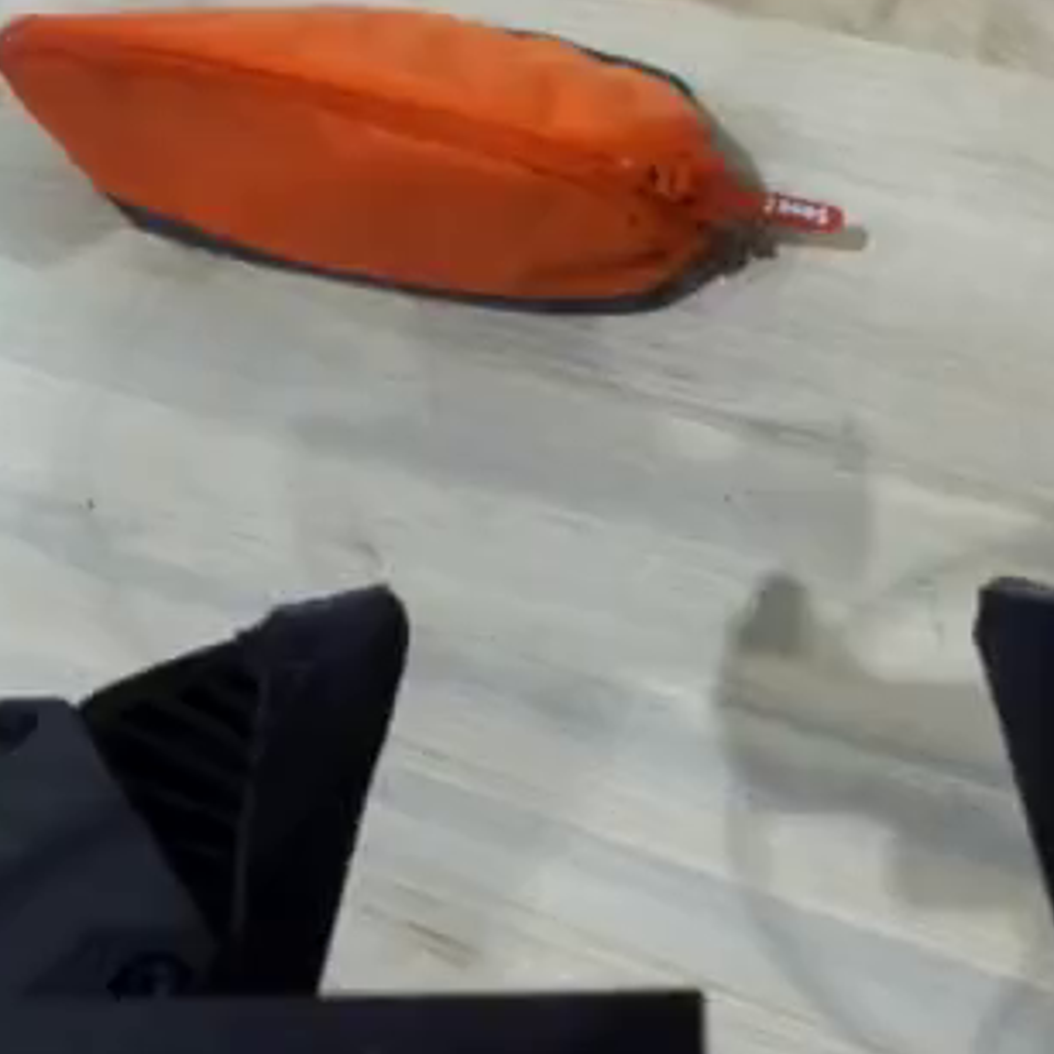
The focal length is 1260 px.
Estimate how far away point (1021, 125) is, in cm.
40.4
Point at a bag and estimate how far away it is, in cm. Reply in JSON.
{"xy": [379, 142], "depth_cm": 35.4}
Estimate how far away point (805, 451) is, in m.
0.418
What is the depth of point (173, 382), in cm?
46.6
